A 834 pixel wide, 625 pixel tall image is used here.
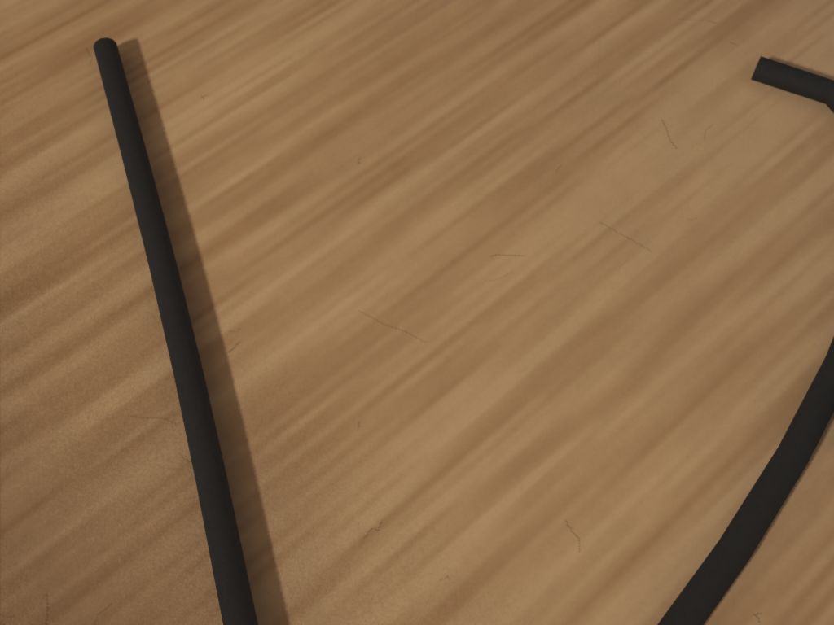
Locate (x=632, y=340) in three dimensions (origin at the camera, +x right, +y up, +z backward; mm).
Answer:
(50, -7, -215)

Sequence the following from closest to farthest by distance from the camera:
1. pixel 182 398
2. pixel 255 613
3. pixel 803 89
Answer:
pixel 255 613 → pixel 182 398 → pixel 803 89

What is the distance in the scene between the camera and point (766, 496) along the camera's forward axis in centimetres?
18.9

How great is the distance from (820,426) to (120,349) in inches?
6.15

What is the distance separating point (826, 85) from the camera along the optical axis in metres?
0.25

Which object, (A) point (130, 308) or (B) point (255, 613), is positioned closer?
(B) point (255, 613)

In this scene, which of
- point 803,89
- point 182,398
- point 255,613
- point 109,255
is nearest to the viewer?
point 255,613

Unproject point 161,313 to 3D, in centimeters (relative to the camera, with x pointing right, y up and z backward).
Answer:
(-5.9, 0.0, -21.4)

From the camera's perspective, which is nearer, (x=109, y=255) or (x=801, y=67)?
(x=109, y=255)

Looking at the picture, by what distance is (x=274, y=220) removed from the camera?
23.4cm

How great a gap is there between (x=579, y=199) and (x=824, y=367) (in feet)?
0.23

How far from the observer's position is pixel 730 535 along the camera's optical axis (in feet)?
0.61

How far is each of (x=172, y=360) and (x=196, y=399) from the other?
1.3 cm

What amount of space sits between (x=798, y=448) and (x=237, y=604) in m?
0.12

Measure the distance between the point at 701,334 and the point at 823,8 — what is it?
122mm

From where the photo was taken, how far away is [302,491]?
0.20 m

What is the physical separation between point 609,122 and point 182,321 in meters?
0.12

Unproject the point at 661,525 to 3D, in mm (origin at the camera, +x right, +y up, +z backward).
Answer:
(51, -44, -193)

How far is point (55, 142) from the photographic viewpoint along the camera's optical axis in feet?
0.81

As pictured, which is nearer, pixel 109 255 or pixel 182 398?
pixel 182 398

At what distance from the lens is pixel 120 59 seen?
0.847ft

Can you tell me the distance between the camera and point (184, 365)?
0.21 m

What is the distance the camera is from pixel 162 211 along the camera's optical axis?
0.23 meters
